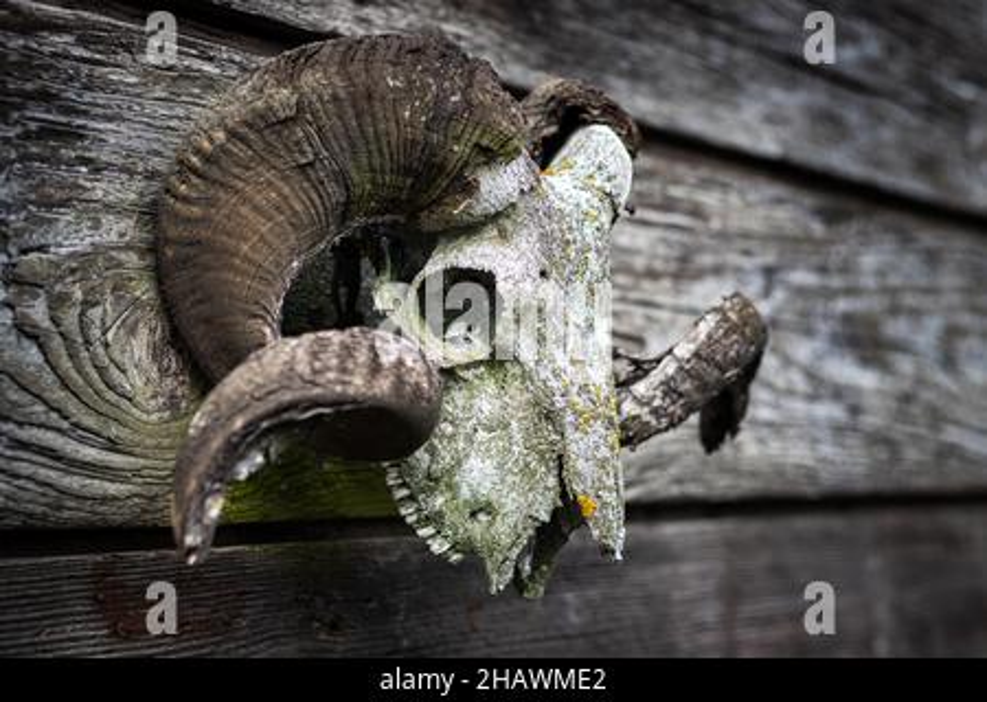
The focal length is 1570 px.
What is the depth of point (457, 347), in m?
0.82
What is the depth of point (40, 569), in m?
0.84
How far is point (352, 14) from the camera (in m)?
0.95
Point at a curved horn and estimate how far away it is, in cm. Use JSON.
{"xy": [286, 216], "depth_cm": 77.6}
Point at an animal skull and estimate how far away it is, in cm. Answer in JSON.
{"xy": [413, 255], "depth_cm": 85.0}
